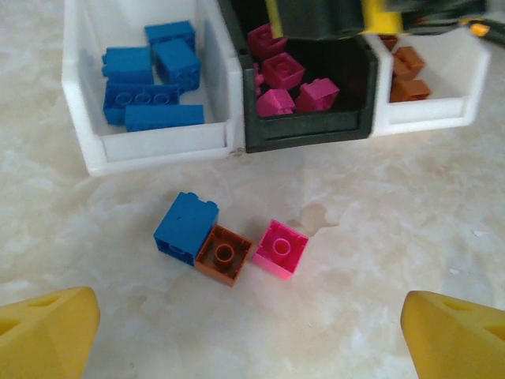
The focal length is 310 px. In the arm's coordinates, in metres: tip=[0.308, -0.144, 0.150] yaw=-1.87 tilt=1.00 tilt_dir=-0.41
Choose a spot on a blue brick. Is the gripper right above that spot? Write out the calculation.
Blue brick: at (186, 227)
Spot straight below the gripper: (214, 344)
Gap right in the image: about -0.027 m
Gap up in the image: about 0.069 m
Image right, in the arm's axes = (cos(yaw), sin(yaw)) = (cos(-1.87), sin(-1.87)) = (-0.295, -0.956)
Image up, in the arm's axes = (-sin(yaw), cos(yaw)) = (0.956, -0.295)
Move = gap right * image right + gap up * image up = -0.027 * (-0.295, -0.956) + 0.069 * (0.956, -0.295) = (0.074, 0.005) m
New position = tip + move = (0.308, -0.144) + (0.074, 0.005) = (0.382, -0.139) m
Length of the move = sqrt(0.074^2 + 0.005^2) = 0.074 m
Lined up (within 0.02 m)? 0.074 >= 0.02, so no
